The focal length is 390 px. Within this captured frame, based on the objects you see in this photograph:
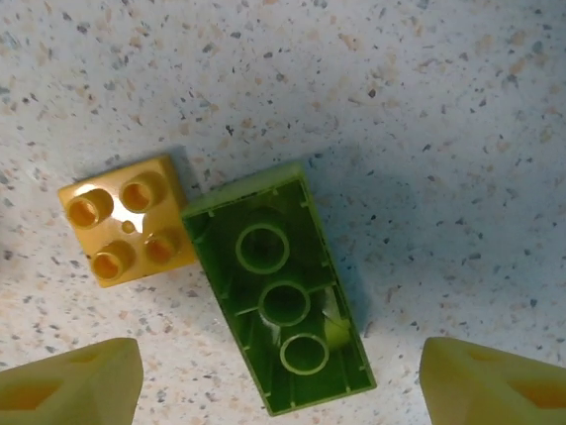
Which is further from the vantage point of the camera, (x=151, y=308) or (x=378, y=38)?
(x=151, y=308)

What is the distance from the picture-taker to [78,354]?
0.08 metres

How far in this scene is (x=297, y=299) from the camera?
105 mm

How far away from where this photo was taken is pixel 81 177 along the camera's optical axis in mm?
113

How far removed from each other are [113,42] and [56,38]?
0.051 feet

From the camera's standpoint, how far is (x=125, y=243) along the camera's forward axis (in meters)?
0.11

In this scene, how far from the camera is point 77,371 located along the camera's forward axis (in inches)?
2.80

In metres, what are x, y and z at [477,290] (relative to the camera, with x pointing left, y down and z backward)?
(-0.061, 0.025, -0.122)

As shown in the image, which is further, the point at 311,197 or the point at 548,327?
the point at 548,327

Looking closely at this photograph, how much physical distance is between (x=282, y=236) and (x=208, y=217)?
0.02 meters

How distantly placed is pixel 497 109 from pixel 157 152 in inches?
3.77

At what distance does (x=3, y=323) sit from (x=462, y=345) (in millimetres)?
140

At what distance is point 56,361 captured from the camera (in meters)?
0.07

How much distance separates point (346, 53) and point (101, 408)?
10.0cm

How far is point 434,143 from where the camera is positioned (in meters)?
0.11

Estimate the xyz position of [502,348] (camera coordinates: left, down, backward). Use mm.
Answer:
(-72, 45, -128)

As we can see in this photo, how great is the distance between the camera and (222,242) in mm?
106

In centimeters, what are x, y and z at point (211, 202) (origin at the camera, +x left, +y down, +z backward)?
(1.8, -0.2, -9.6)

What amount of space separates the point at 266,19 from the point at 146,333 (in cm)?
10.3

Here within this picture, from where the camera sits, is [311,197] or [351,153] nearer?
[311,197]

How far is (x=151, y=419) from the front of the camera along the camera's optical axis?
0.14 metres
